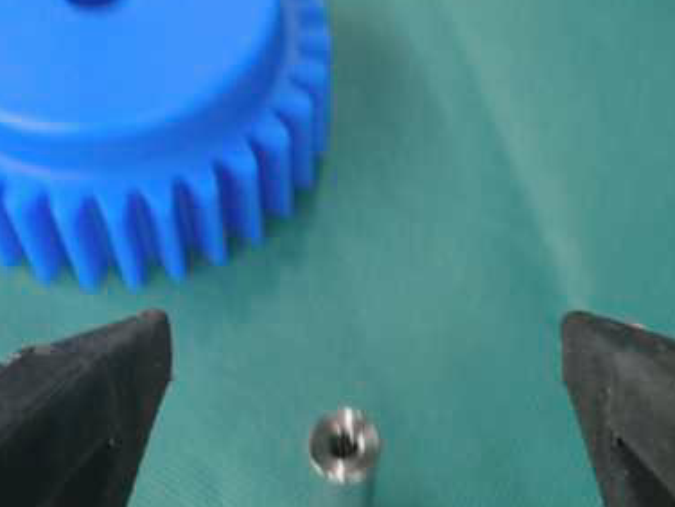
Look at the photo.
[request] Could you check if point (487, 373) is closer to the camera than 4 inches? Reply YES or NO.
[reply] NO
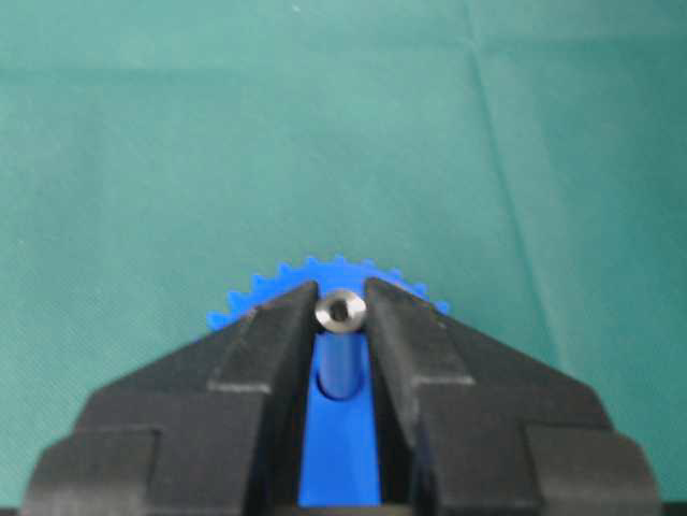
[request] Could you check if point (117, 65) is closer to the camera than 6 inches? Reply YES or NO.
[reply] NO
